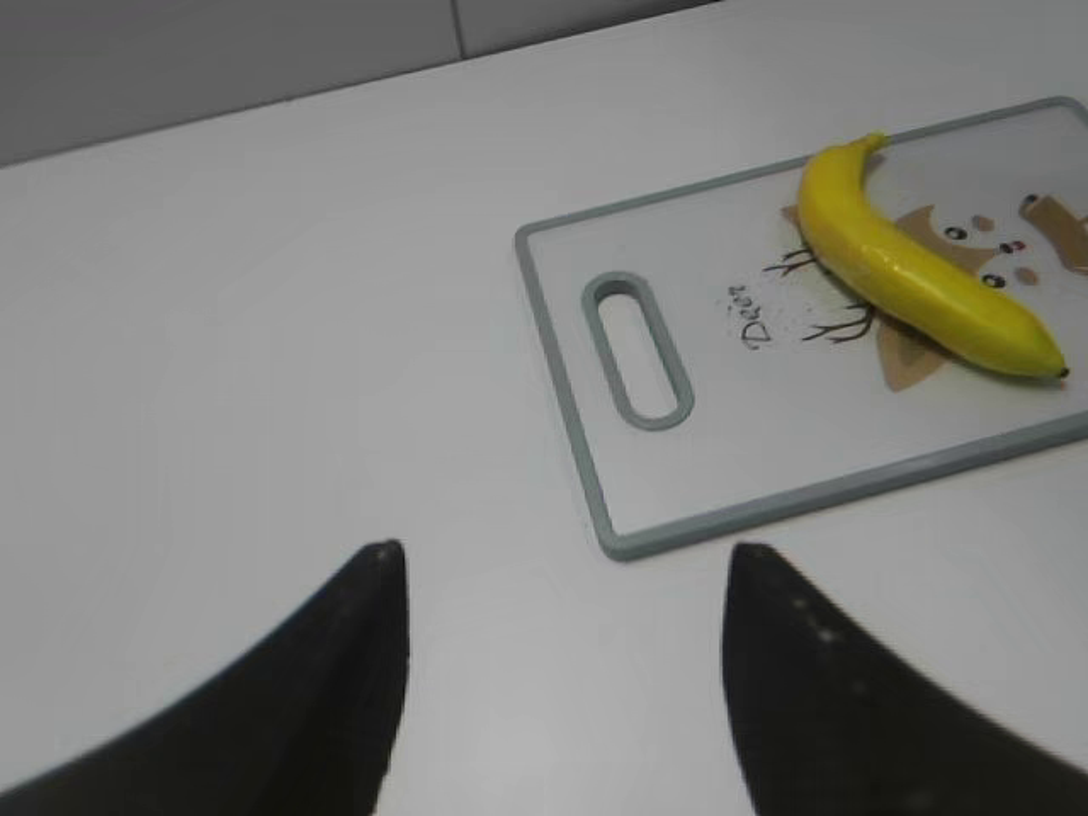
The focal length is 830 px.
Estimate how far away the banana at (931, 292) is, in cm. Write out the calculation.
Physical size: about 15.7 cm
Edge pixels: (815, 154), (998, 372)
Size in pixels = sqrt((998 - 815)^2 + (372 - 154)^2) = 285 px
Depth = focal length * physical size / size in pixels = 830 * 15.7 / 285 = 45.7 cm
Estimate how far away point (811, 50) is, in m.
0.598
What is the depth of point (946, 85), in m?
0.557
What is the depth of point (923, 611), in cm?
35.3
